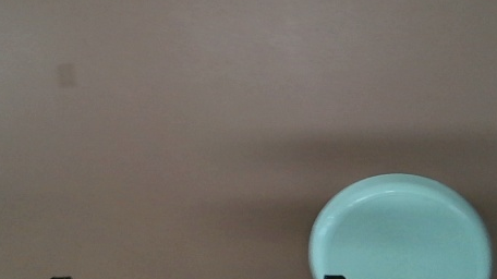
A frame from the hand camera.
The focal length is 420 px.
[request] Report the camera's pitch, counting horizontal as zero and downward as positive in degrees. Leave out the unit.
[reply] 75
